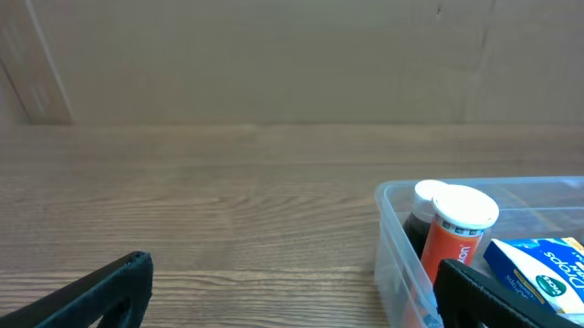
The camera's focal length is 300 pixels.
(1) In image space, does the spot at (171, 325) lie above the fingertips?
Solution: no
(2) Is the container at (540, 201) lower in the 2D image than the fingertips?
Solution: no
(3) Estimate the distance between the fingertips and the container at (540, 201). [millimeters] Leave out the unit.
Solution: 287
